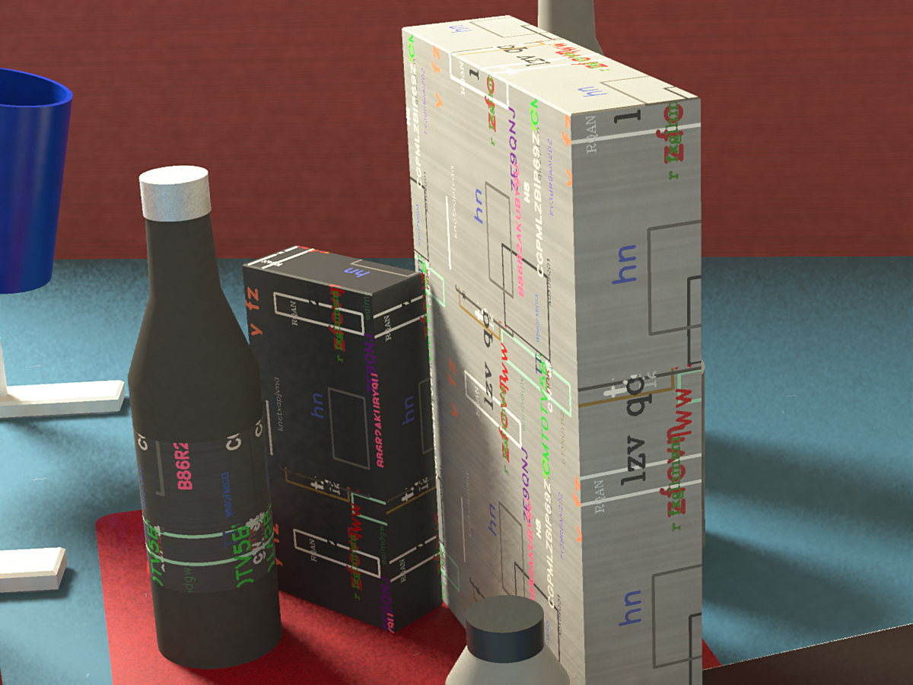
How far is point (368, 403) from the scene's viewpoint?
882 mm

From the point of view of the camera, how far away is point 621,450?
29.30 inches

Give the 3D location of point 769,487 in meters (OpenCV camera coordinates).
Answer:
(0.174, 0.080, 1.061)

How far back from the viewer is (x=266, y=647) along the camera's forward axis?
35.69 inches

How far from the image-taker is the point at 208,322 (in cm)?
85.1

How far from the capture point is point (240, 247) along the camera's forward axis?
1.50m

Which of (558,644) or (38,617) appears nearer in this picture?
(558,644)

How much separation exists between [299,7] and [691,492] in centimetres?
76.6

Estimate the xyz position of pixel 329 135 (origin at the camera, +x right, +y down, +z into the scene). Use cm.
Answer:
(-9.7, -15.8, 146.1)

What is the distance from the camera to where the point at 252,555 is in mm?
887

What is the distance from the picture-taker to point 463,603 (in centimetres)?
91.5

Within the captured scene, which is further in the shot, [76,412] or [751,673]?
[76,412]

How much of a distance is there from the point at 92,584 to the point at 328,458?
16.4 centimetres

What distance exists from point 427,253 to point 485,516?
123 millimetres

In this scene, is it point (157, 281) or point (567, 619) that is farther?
point (157, 281)

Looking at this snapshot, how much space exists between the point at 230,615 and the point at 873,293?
0.64m

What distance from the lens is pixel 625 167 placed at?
0.71 m

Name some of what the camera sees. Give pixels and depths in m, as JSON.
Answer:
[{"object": "bottle", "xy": [200, 443], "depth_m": 0.857}]
